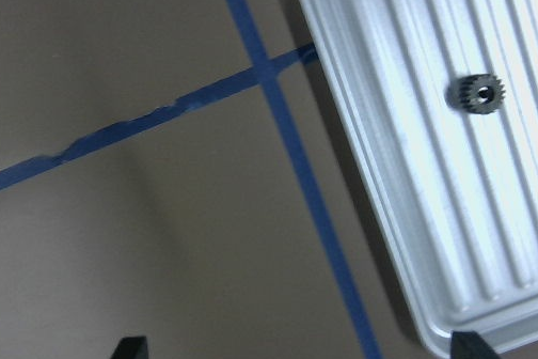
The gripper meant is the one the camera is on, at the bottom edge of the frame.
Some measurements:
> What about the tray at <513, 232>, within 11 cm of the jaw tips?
no
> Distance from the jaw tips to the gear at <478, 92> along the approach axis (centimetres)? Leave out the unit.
11.2
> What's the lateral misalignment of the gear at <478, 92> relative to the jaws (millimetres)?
right by 103
